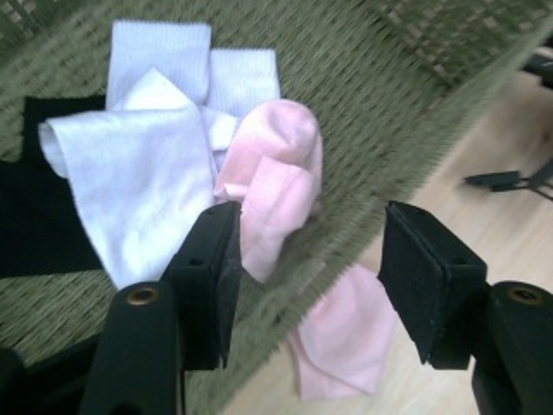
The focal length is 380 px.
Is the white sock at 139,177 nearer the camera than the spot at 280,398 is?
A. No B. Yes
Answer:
B
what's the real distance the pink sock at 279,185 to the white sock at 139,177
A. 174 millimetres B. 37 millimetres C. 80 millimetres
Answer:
C
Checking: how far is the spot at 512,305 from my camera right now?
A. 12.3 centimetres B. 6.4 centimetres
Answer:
B
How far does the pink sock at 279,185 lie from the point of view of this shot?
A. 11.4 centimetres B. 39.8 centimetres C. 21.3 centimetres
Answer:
C
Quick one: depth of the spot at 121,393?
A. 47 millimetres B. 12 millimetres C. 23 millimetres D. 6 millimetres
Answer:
A
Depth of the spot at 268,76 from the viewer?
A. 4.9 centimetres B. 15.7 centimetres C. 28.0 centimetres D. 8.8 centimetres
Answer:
C
